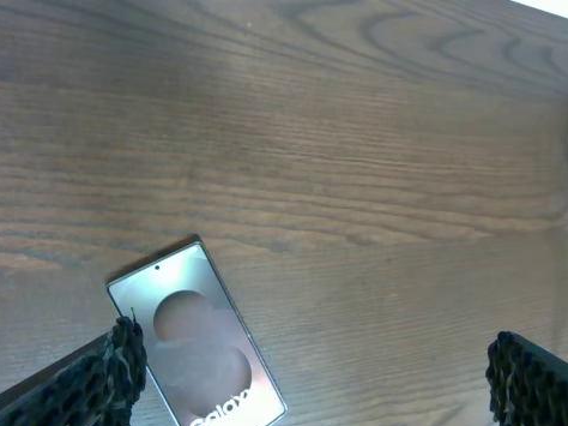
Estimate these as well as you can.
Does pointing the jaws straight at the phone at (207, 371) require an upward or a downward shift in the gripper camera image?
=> down
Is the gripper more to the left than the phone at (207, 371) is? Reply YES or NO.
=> NO.
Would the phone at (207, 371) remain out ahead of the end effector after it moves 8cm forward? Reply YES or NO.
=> YES.
